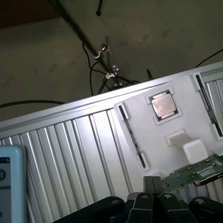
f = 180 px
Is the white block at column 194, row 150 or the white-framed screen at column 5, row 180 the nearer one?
The white block.

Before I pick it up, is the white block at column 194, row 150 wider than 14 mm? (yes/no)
Yes.

